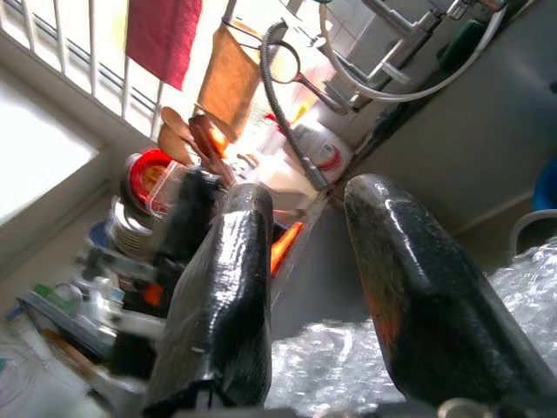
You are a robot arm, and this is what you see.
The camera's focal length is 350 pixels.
**Point (16, 362) is how far from the camera? Tell me briefly.**
The camera is separated from point (16, 362) by 0.962m.

**Report the depth value at point (146, 229). Tell me briefly.**
The distance between the lens and point (146, 229) is 0.931m.

**How far back from the lens is point (25, 36)? Tell me briefly.**
The depth at point (25, 36) is 0.936m.

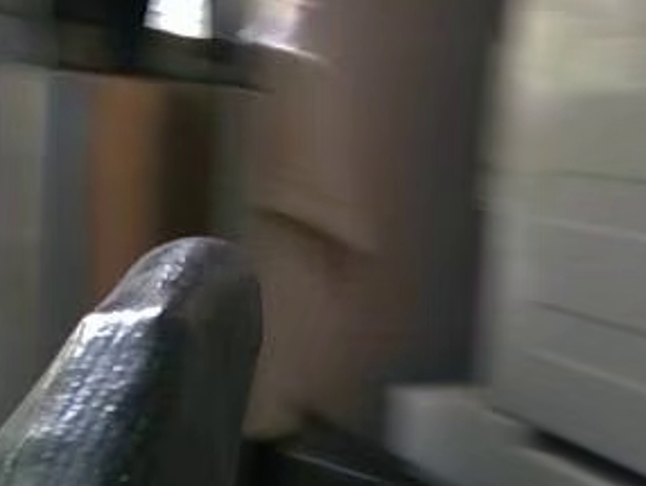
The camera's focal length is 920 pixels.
**Point (626, 380) is how far from the camera? Tell me briefly.**
The camera is separated from point (626, 380) by 0.480m.

**Report the depth value at point (68, 362). Tell me briefly.**
The distance between the lens and point (68, 362) is 0.068m.

**How far back from the lens is point (484, 412)? Tell me briefly.**
The depth at point (484, 412) is 0.570m.

